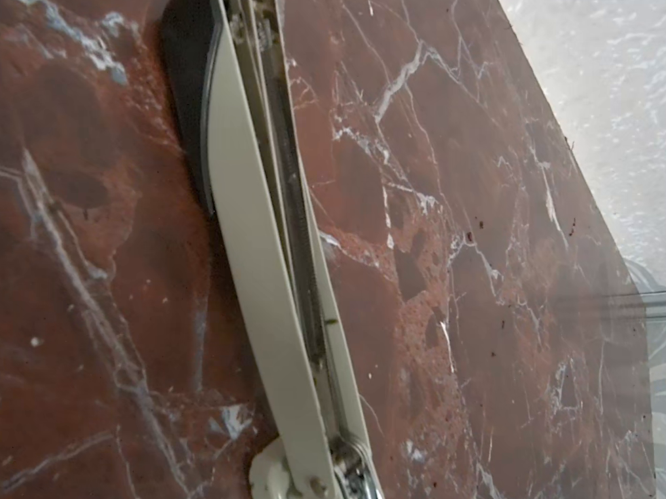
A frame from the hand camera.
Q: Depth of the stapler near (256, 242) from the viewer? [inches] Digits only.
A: 5.0
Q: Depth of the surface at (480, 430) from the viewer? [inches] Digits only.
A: 11.0
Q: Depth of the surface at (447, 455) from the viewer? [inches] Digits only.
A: 9.6
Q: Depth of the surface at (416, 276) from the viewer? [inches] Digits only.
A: 9.7
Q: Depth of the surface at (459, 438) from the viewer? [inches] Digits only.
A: 10.2
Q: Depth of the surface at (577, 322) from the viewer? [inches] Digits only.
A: 18.9
